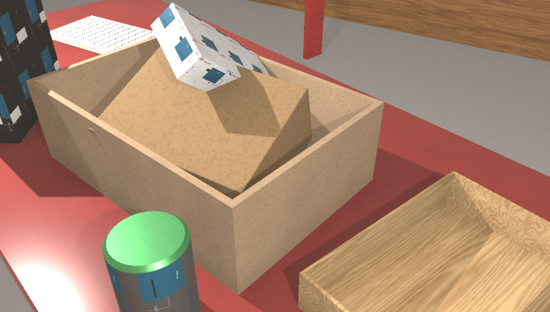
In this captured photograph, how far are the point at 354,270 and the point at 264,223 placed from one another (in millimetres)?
118

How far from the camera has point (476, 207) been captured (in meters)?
0.581

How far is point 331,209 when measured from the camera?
1.954 ft

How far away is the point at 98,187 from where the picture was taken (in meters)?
0.634

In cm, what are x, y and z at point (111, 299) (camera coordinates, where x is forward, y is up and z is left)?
(49.8, -14.7, 16.7)

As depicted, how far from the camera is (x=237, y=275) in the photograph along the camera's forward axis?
484mm

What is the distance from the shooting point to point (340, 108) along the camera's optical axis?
633 mm

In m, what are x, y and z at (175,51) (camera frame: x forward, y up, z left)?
(0.541, 0.115, 0.110)

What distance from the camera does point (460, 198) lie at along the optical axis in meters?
0.595

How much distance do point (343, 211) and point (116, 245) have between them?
0.972 feet

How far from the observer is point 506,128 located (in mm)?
2320

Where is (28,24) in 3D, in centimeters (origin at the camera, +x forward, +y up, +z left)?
(76.3, 20.4, 38.2)

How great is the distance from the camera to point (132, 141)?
52.1 cm

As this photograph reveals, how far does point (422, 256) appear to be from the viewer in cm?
54.2
